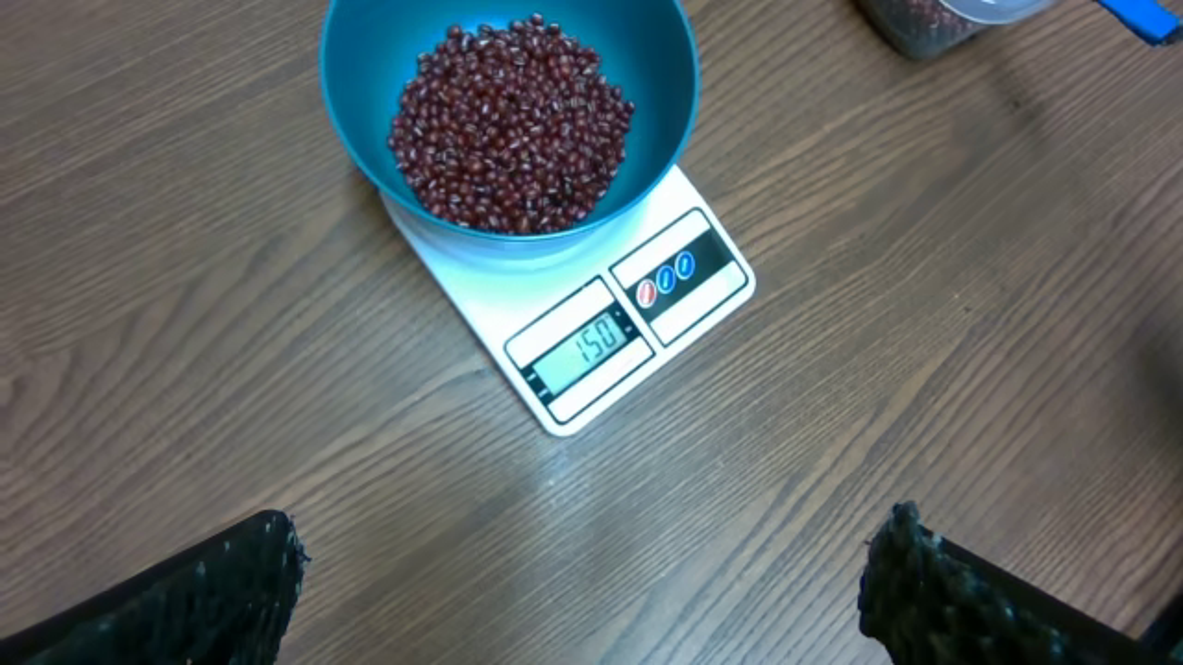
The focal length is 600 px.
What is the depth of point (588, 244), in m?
0.334
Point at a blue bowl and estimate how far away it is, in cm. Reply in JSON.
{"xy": [379, 30], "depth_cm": 28.6}
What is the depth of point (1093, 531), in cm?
37.0
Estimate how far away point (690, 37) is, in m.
0.277
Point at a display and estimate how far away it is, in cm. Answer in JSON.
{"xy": [585, 350], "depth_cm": 33.0}
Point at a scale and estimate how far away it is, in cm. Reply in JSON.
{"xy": [585, 313], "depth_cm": 33.2}
